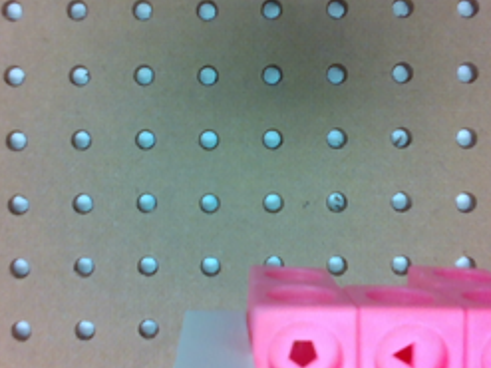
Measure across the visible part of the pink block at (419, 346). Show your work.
Real span ≈ 1.7 cm
Endpoints: (360, 346), (462, 346)
Apparent span = 462 − 360 = 102 px
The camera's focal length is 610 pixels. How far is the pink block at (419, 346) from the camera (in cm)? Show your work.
Distance from the camera = focal length × real span ÷ apparent span = 610 × 1.7 ÷ 102 = 10.2 cm
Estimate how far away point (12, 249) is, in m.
0.237
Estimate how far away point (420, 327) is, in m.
0.105
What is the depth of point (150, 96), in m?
0.234
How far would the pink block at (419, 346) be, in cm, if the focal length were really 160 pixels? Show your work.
Distance from the camera = focal length × real span ÷ apparent span = 160 × 1.7 ÷ 102 = 2.7 cm
